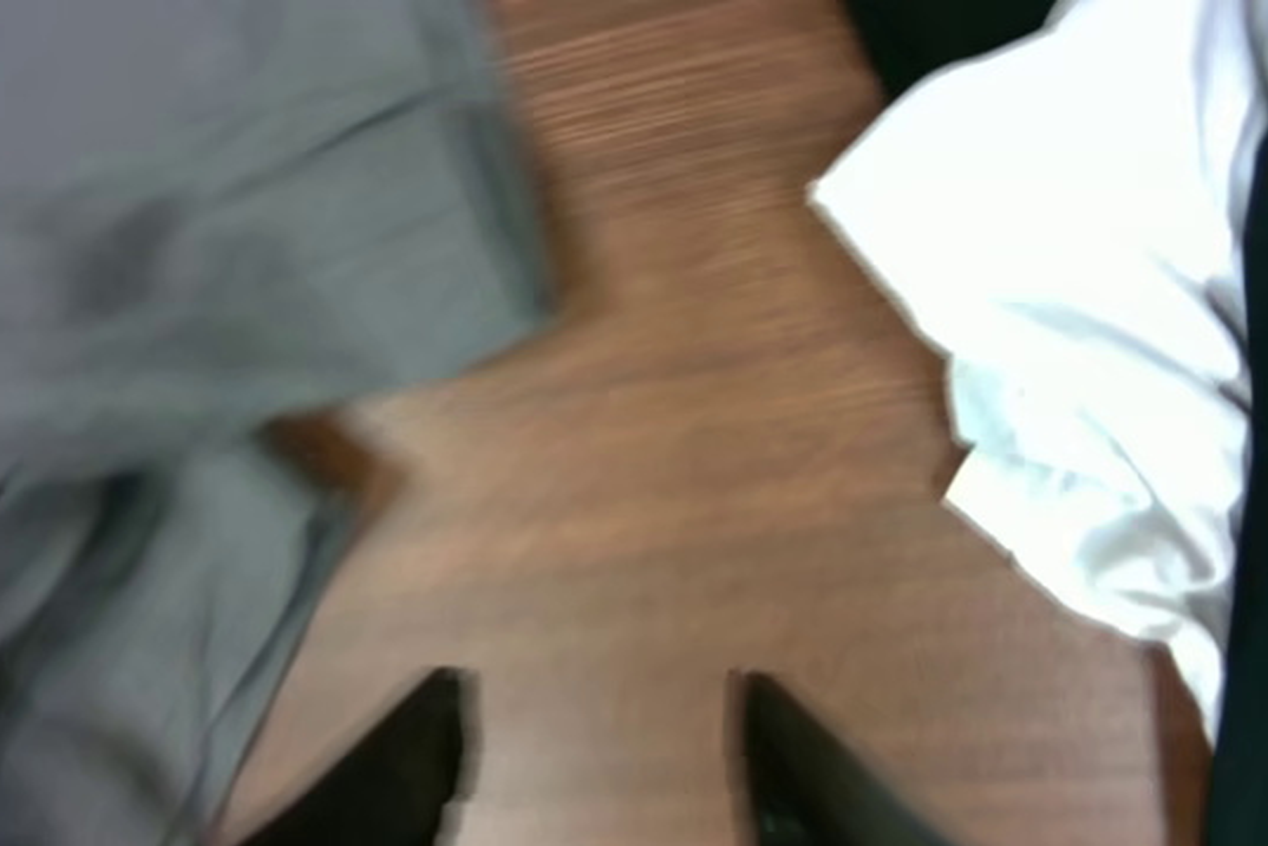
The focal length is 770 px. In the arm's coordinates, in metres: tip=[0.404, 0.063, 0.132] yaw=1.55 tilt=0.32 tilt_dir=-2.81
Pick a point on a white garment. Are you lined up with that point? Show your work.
White garment: at (1030, 199)
Going straight down, the gripper lands at: (655, 480)
Error right in the picture ≈ 0.096 m
Error up in the picture ≈ 0.080 m
Picture right, in the arm's axes = (cos(yaw), sin(yaw)) = (cos(1.55), sin(1.55)) = (0.021, 1.000)
Picture up, in the arm's axes = (-sin(yaw), cos(yaw)) = (-1.000, 0.021)
Move = error right × picture right + error up × picture up = 0.096 × (0.021, 1.000) + 0.080 × (-1.000, 0.021) = (-0.078, 0.098) m
New position = tip + move = (0.404, 0.063) + (-0.078, 0.098) = (0.326, 0.161) m
Distance to move = √((-0.078)² + 0.098²) = 0.125 m
Lined up (within 0.02 m)? 0.125 ≥ 0.02, so no
